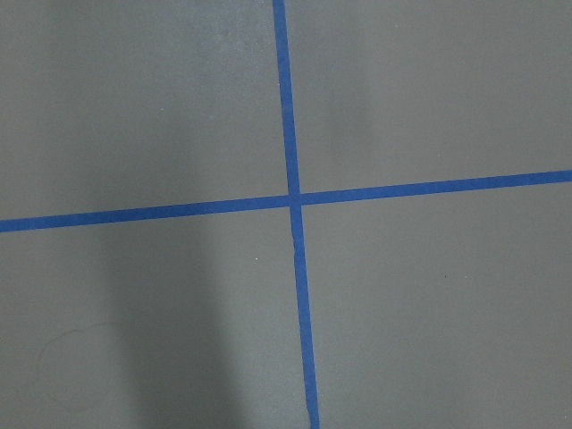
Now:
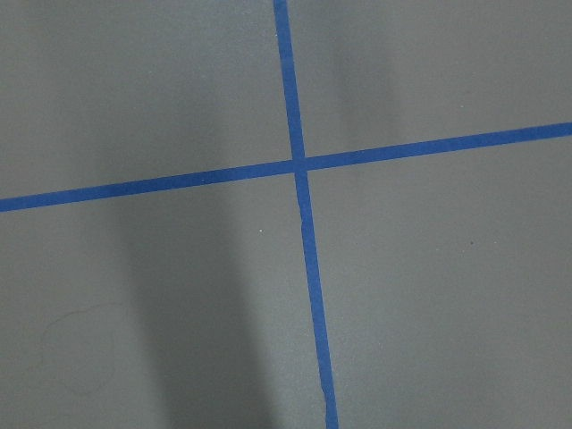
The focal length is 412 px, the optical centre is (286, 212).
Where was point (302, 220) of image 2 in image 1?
[295, 250]
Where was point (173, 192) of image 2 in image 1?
[176, 220]
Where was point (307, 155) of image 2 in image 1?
[301, 192]
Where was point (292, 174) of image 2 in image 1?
[288, 208]
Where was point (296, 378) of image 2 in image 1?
[283, 399]
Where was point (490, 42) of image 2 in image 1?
[463, 101]
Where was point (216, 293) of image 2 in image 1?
[212, 316]
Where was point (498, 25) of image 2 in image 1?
[470, 87]
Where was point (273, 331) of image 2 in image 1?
[264, 353]
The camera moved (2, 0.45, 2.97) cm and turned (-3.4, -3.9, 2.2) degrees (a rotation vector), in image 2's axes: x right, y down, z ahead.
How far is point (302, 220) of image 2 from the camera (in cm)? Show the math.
Match in image 1: (295, 250)
Lens distortion: small
Corrected for the turn = (295, 250) rotated by (3.4, 3.9, -2.2) degrees = (324, 225)
Parallax in x = 324 - 302 = 22 px
Pixels from centre = 324 - 286 = 38 px
Depth = (focal length * move right - pixels from centre * move ahead) / parallax = (412 * 2 - 38 * 2.97) / 22 = (824 - 112.86) / 22 = 711.14 / 22 = 32.3 cm
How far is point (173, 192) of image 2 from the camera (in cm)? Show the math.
Match in image 1: (176, 220)
Lens distortion: small
Corrected for the turn = (176, 220) rotated by (3.4, 3.9, -2.2) degrees = (205, 199)
Parallax in x = 205 - 173 = 32 px
Pixels from centre = 205 - 286 = -81 px
Depth = (focal length * move right - pixels from centre * move ahead) / parallax = (412 * 2 - (-81) * 2.97) / 32 = (824 - (-240.57)) / 32 = 1064.57 / 32 = 33.3 cm
